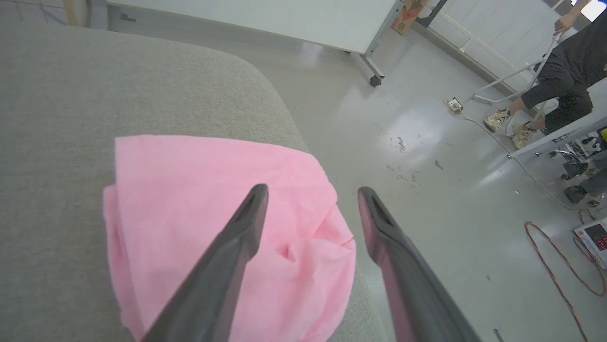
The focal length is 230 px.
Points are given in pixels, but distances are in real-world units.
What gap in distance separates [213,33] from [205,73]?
2.937ft

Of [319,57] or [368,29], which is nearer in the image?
[368,29]

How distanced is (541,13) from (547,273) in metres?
2.471

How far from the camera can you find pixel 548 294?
965mm

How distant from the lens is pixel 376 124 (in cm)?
116.5

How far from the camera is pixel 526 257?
3.430ft

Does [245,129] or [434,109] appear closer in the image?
[245,129]

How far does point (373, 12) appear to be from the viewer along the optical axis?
1.106 meters

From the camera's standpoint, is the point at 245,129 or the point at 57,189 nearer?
the point at 57,189

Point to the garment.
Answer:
(189,204)

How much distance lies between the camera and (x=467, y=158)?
134.1 cm

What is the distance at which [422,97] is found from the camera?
1.590 m

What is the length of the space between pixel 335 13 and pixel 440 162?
2.897 feet

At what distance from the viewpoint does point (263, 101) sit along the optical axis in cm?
32.5

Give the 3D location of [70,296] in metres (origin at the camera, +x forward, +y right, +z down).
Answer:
(0.127, -0.134, 0.072)

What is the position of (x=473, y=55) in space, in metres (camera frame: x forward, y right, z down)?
(2.538, 1.869, -1.262)

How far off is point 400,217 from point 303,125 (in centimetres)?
51.3

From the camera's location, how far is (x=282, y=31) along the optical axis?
100.2 cm
